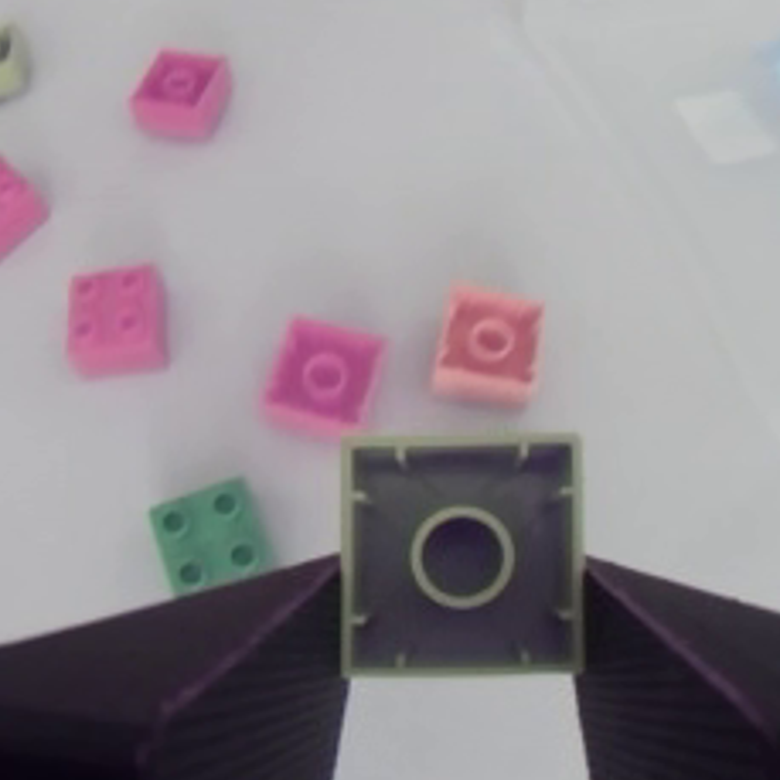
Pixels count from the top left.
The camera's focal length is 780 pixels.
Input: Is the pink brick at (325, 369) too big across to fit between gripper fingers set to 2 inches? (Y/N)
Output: N.
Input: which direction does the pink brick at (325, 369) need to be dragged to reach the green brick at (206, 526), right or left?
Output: left
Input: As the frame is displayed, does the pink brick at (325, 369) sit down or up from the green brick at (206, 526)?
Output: up
